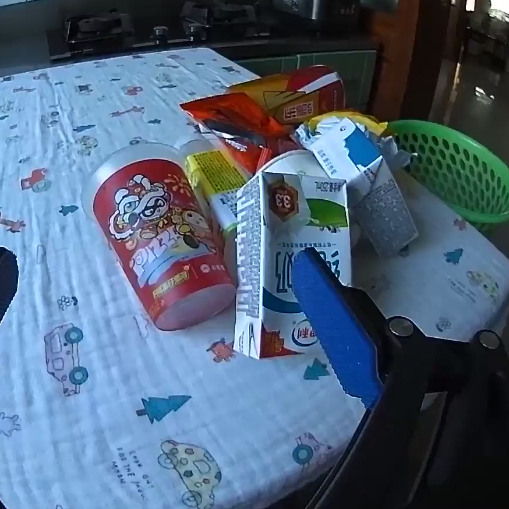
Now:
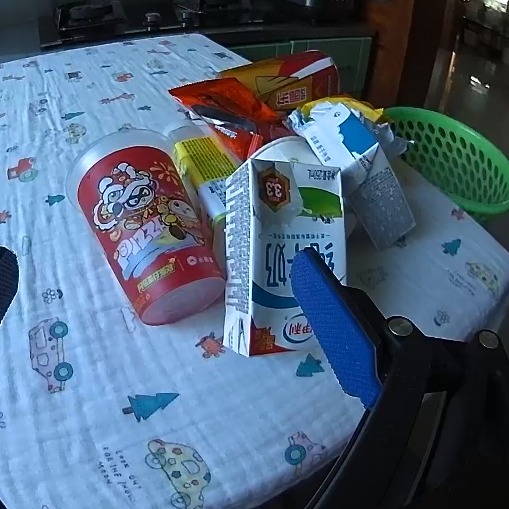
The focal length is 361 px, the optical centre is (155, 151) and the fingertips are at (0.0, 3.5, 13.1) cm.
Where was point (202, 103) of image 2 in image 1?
[212, 118]
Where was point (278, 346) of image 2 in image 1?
[286, 349]
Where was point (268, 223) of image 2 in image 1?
[277, 232]
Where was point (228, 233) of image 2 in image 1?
[239, 242]
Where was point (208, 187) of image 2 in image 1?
[219, 199]
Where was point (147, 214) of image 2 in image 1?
[162, 224]
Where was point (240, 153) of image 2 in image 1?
[249, 166]
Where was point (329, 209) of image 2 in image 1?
[336, 220]
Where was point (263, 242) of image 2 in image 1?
[273, 250]
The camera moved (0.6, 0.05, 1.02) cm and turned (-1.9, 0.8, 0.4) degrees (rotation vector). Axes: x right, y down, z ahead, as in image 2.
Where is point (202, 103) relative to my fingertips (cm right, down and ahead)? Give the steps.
Match in image 1: (212, 118)
Lens distortion: small
With the camera's turn undone = (212, 118) rotated by (1.9, -0.8, -0.4) degrees = (207, 106)
Shift in x = 207 − 202 = 5 px, too small to triangulate
Depth ≈ 32.2 cm
Right of the camera = (x − centre x) × depth / focal length = (202 − 155) × 32.2 / 361 = 4.2 cm
Down from the camera = (y − centre y) × depth / focal length = (103 − 151) × 32.2 / 361 = -4.3 cm
From the fingertips = (right, down, depth) − fingertips = (4.2, -4.3, 32.2) − (0.0, 3.5, 13.1) = (4.2, -7.8, 19.1) cm
Between the fingers? no
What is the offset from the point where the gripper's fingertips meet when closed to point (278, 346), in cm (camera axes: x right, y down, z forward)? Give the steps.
Match in image 1: (286, 349)
Lens distortion: too large to triangulate
Depth ≈ 16.0 cm
Right of the camera ≈ 6.4 cm
Down from the camera ≈ 10.2 cm
From the fingertips = (right, down, depth) − fingertips = (6.4, 10.2, 16.0) − (0.0, 3.5, 13.1) = (6.4, 6.7, 2.9) cm
Between the fingers? no
